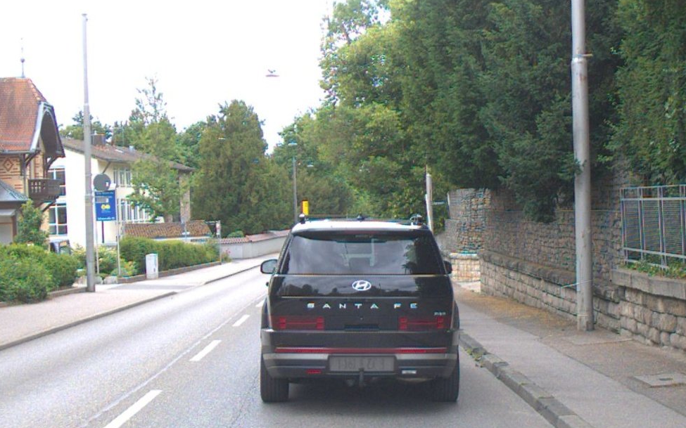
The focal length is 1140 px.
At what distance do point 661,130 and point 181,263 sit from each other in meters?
50.9

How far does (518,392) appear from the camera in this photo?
1163 centimetres

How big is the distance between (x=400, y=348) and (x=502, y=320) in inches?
410

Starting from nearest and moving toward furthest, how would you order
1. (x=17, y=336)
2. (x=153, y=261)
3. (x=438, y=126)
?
(x=17, y=336) → (x=438, y=126) → (x=153, y=261)

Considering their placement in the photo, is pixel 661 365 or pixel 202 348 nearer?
pixel 661 365

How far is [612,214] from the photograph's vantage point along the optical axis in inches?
660

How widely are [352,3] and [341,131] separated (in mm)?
15802

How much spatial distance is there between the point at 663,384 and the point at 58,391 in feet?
21.1

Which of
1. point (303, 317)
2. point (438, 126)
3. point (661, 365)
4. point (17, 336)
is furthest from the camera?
point (438, 126)

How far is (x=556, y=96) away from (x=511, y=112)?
2925mm

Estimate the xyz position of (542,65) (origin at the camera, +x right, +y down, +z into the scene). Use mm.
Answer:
(2937, -2097, 16726)

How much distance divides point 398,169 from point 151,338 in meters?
32.1

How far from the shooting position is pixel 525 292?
2366 centimetres

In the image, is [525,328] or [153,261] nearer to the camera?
[525,328]

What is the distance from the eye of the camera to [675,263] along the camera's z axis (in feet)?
44.2

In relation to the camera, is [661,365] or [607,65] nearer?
[661,365]

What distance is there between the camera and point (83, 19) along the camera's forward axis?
126 feet

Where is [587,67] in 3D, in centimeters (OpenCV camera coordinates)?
(355, -202, 1648)

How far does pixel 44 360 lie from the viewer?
55.2 ft

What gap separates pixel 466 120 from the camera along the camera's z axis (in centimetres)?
2163

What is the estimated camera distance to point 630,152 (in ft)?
50.2

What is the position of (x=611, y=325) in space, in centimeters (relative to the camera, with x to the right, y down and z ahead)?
(386, 153, 1624)

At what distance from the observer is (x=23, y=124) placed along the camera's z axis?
65.1 metres
